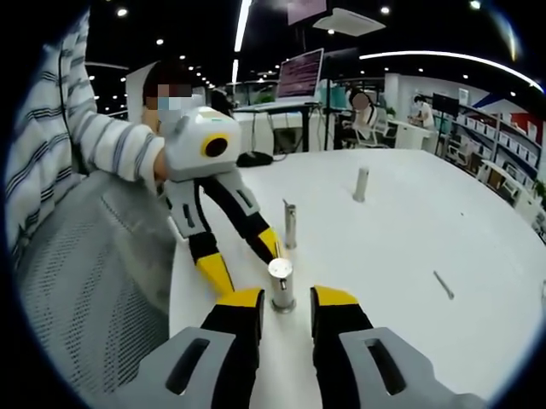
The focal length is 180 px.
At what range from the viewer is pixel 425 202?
12.87 inches

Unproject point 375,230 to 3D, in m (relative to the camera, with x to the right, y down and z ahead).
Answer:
(0.151, 0.034, 0.260)

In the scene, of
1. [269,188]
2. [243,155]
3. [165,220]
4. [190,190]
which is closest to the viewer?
[190,190]

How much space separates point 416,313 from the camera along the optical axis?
0.135 meters

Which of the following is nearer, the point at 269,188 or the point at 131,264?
the point at 131,264

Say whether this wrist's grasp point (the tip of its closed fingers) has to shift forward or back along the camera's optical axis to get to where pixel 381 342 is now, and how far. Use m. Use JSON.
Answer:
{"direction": "back", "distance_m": 0.078}

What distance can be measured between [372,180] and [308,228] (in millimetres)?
262

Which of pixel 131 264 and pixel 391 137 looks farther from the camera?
pixel 391 137

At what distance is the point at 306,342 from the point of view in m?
0.134

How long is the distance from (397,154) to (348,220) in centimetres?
59.6

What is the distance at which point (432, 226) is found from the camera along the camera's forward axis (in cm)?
25.6

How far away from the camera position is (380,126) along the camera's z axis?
2895mm

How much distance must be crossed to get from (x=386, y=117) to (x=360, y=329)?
394.0 cm

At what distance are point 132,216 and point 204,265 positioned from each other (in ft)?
0.572

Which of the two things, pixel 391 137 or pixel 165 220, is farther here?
pixel 391 137

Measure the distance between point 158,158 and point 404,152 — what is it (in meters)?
0.935

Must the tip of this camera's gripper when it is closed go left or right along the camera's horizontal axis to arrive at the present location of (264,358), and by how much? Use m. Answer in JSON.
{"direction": "left", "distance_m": 0.020}

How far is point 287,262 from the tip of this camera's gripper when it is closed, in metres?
0.024

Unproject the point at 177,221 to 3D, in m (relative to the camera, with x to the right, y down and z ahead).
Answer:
(-0.091, 0.011, 0.141)

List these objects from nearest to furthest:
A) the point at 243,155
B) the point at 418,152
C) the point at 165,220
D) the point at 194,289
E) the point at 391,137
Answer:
1. the point at 194,289
2. the point at 165,220
3. the point at 243,155
4. the point at 418,152
5. the point at 391,137

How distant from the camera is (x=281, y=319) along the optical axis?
15.6 cm

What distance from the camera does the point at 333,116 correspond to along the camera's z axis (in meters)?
1.901

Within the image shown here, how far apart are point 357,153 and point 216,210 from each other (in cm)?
54.1

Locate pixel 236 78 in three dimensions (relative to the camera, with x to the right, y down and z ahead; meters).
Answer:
(-1.326, -3.856, 4.219)

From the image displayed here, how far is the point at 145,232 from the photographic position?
0.214 m

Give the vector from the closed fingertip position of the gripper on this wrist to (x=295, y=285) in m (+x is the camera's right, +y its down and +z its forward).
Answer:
(0.012, 0.024, 0.066)

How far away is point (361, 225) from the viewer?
274 millimetres
